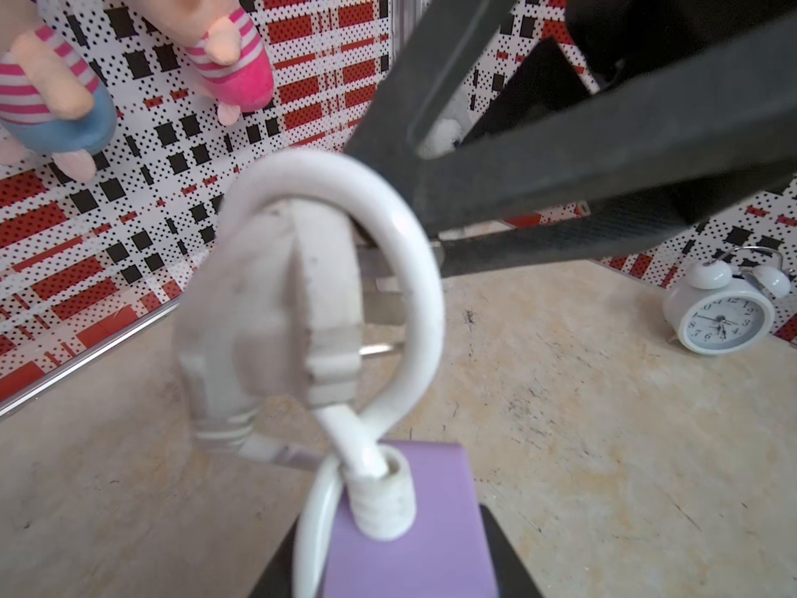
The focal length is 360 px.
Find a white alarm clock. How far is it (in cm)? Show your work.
Location: (718, 311)
Edge pixels: (712, 259), (748, 345)
Size in pixels = sqrt((748 - 712)^2 + (345 - 259)^2) = 93 px
Real size: about 10.0 cm
Distance = focal length * real size / size in pixels = 360 * 10.0 / 93 = 38.7 cm
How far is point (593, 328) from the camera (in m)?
0.449
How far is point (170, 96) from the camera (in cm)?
41.8
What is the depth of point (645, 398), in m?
0.386
